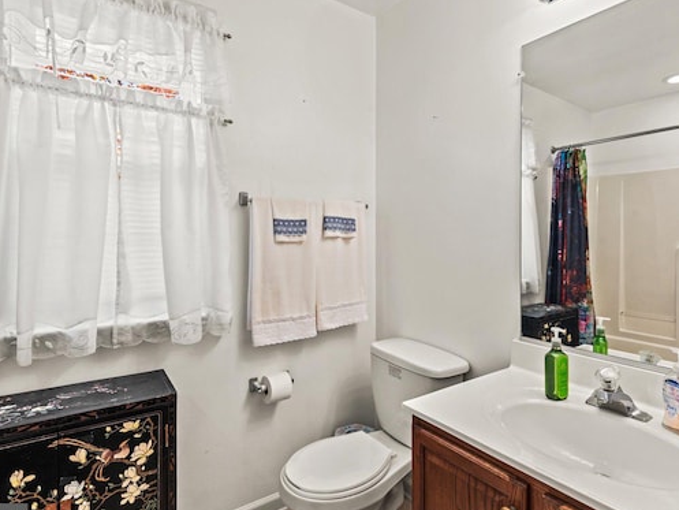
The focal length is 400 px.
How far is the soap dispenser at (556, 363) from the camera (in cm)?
121.6
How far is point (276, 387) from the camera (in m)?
1.77
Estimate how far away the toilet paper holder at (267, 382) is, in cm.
179.1
